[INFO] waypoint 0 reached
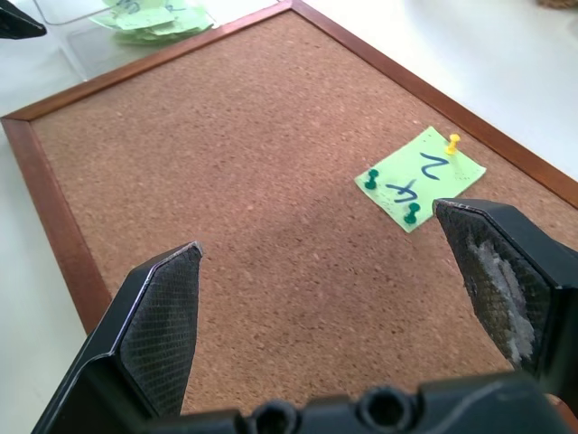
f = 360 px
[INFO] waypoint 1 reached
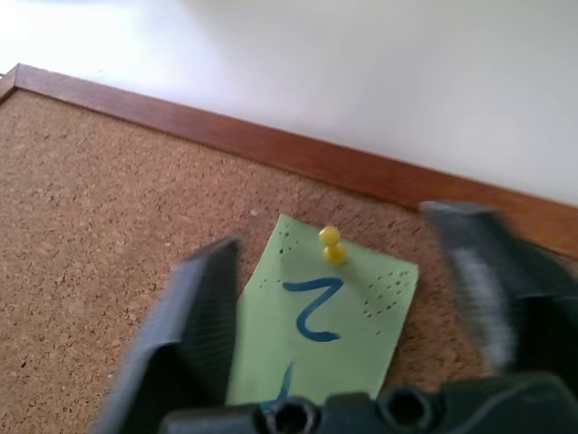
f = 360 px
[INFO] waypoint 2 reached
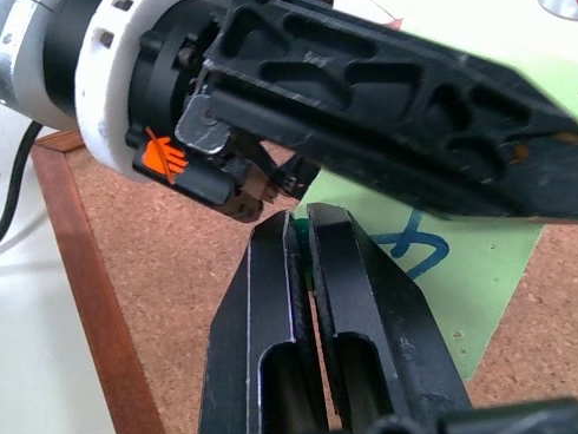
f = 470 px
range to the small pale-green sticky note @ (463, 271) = 9.3cm.
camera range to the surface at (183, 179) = 10.3cm.
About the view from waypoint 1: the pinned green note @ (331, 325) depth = 11.9cm.
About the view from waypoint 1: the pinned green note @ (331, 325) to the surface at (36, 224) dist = 13.5cm.
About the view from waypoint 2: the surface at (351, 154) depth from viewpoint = 8.7cm.
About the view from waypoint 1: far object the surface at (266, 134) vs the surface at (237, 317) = The surface at (266, 134).
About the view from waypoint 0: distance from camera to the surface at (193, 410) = 16.5cm.
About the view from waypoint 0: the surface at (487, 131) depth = 26.9cm.
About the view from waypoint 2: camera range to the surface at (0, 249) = 23.9cm.
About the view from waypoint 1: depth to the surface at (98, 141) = 17.7cm.
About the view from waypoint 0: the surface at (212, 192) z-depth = 23.4cm.
